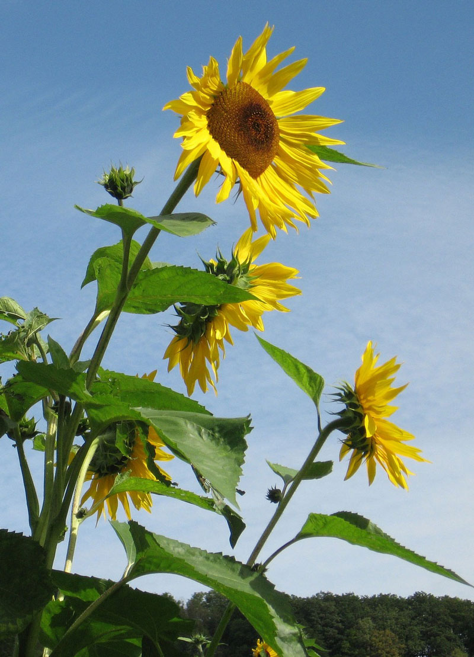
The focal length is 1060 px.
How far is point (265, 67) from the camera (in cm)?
121.6
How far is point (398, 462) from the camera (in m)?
1.256
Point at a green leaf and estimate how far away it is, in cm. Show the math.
Pixel: (366, 538)
Edge pixels: (308, 516), (470, 585)
Apparent span = sqrt((470 - 308)**2 + (585 - 516)**2) = 176 px
Real span ~ 18.0 cm
Depth = focal length * real span / apparent span = 1060 * 18.0 / 176 = 108.4 cm
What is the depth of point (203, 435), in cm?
97.9
